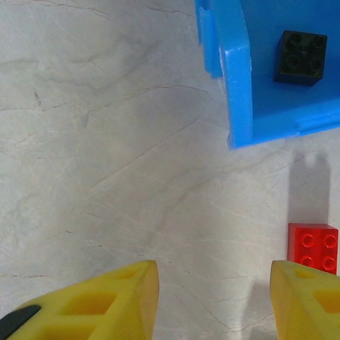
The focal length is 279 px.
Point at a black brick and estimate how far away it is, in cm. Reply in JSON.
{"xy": [300, 58], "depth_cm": 19.9}
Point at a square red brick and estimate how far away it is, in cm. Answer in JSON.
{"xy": [313, 248], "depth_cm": 19.9}
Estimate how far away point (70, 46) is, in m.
0.218
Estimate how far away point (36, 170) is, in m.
0.218
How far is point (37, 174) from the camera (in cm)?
21.8
